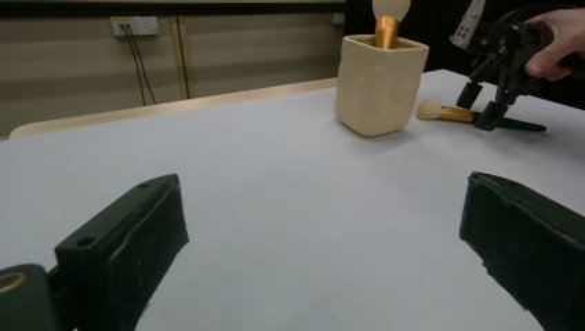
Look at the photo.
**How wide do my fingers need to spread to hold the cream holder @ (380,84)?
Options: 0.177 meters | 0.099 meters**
0.099 meters

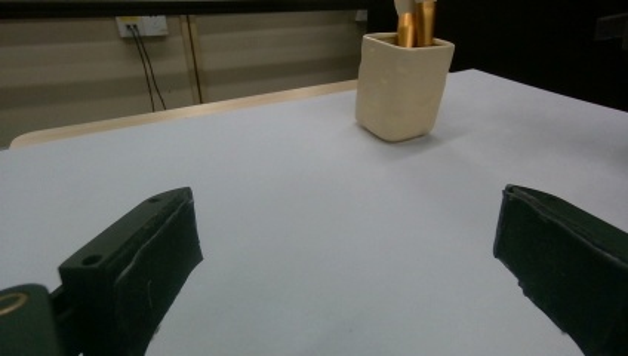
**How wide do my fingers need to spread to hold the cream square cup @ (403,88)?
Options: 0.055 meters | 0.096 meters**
0.096 meters

